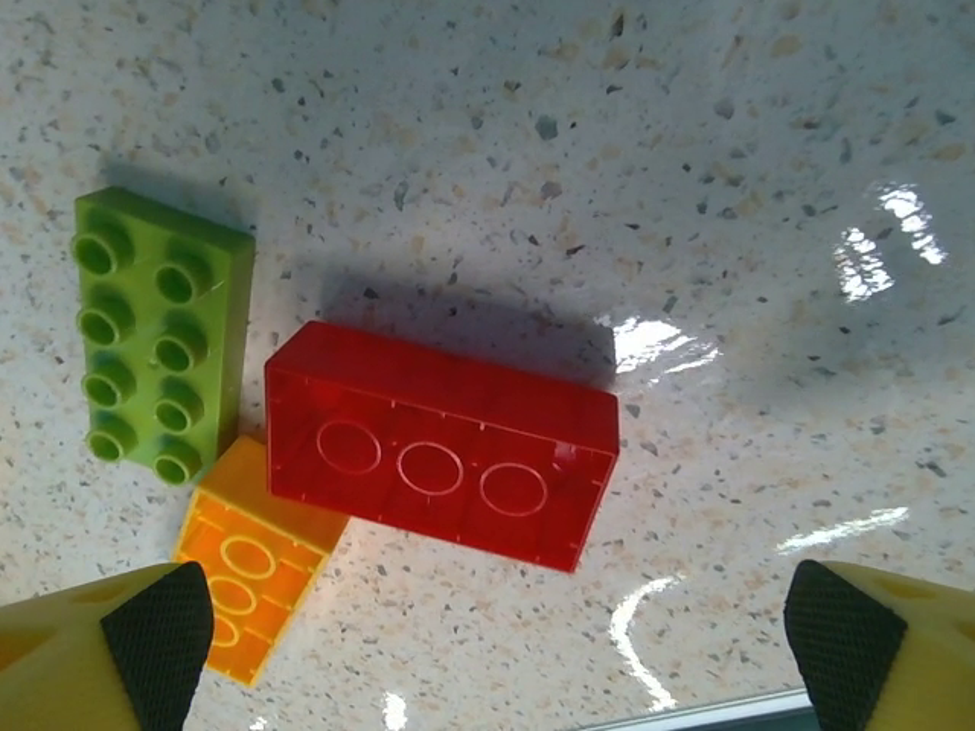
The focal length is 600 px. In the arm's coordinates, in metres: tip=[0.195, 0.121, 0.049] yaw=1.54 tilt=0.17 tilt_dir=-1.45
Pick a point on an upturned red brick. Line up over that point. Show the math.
Upturned red brick: at (444, 442)
Where the gripper would land: (517, 504)
Offset right in the image ≈ -0.013 m
Offset up in the image ≈ 0.012 m
Image right, in the arm's axes = (cos(yaw), sin(yaw)) = (cos(1.54), sin(1.54)) = (0.031, 1.000)
Image up, in the arm's axes = (-sin(yaw), cos(yaw)) = (-1.000, 0.031)
Move = offset right × image right + offset up × image up = -0.013 × (0.031, 1.000) + 0.012 × (-1.000, 0.031) = (-0.012, -0.013) m
New position = tip + move = (0.195, 0.121) + (-0.012, -0.013) = (0.183, 0.108) m
Distance to move = √((-0.012)² + (-0.013)²) = 0.018 m
Lined up before the move (within 0.02 m)? 0.018 < 0.02, so yes
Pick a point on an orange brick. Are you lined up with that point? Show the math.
Orange brick: at (252, 571)
Where the gripper would land: (517, 504)
Offset right in the image ≈ -0.060 m
Offset up in the image ≈ -0.028 m
Image right, in the arm's axes = (cos(yaw), sin(yaw)) = (cos(1.54), sin(1.54)) = (0.031, 1.000)
Image up, in the arm's axes = (-sin(yaw), cos(yaw)) = (-1.000, 0.031)
Move = offset right × image right + offset up × image up = -0.060 × (0.031, 1.000) + (-0.028) × (-1.000, 0.031) = (0.026, -0.061) m
New position = tip + move = (0.195, 0.121) + (0.026, -0.061) = (0.221, 0.060) m
Distance to move = √(0.026² + (-0.061)²) = 0.066 m
Lined up (within 0.02 m)? 0.066 ≥ 0.02, so no
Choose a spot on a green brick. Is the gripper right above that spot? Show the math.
Green brick: at (160, 337)
Where the gripper would land: (517, 504)
Offset right in the image ≈ -0.071 m
Offset up in the image ≈ 0.027 m
Image right, in the arm's axes = (cos(yaw), sin(yaw)) = (cos(1.54), sin(1.54)) = (0.031, 1.000)
Image up, in the arm's axes = (-sin(yaw), cos(yaw)) = (-1.000, 0.031)
Move = offset right × image right + offset up × image up = -0.071 × (0.031, 1.000) + 0.027 × (-1.000, 0.031) = (-0.029, -0.070) m
New position = tip + move = (0.195, 0.121) + (-0.029, -0.070) = (0.166, 0.051) m
Distance to move = √((-0.029)² + (-0.070)²) = 0.076 m
Lined up (within 0.02 m)? 0.076 ≥ 0.02, so no
